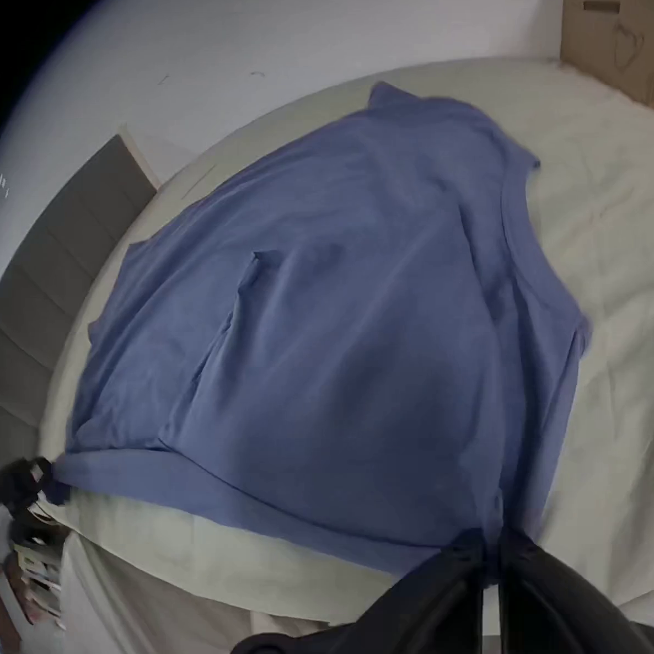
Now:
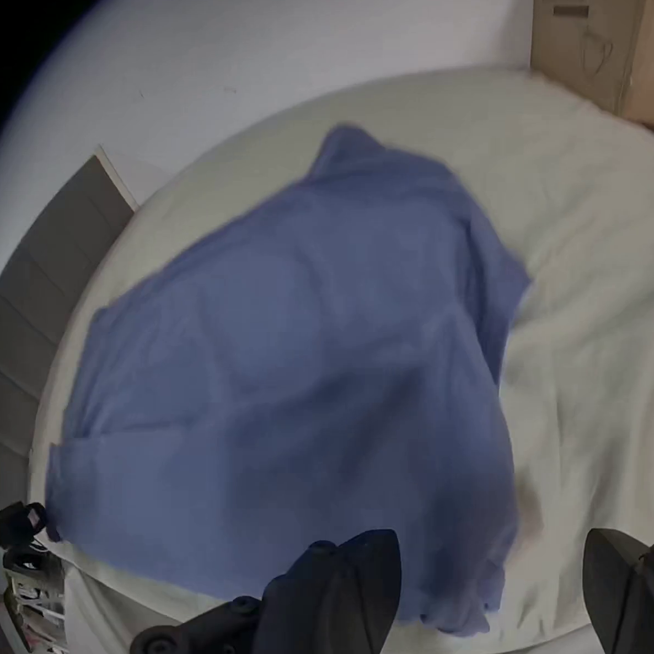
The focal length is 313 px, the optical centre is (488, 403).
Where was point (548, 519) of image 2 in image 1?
[602, 472]
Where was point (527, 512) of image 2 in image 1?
[576, 463]
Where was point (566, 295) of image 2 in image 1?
[612, 254]
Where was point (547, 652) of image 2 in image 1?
hidden
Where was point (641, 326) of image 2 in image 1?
out of view
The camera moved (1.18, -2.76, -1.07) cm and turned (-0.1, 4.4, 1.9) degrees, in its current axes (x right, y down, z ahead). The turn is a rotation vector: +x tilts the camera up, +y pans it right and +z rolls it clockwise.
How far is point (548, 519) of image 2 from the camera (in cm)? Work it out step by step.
In image 1: (602, 472)
Lens distortion: too large to triangulate
Depth ≈ 14.4 cm
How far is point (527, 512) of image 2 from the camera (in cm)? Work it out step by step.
In image 1: (576, 463)
Lens distortion: small
With the camera's turn undone = (576, 463) rotated by (0.1, -4.4, -1.9) degrees = (552, 459)
Parallax in y = 459 − 512 = -53 px
Pixels from centre = 459 − 403 = 56 px
Depth = (focal length × move down − pixels from centre × move ahead) ÷ parallax = (313 × (-2.76) − 56 × (-1.07)) ÷ (-53) = (-863.88 − (-59.92)) ÷ (-53) = -803.96 ÷ (-53) = 15.2 cm
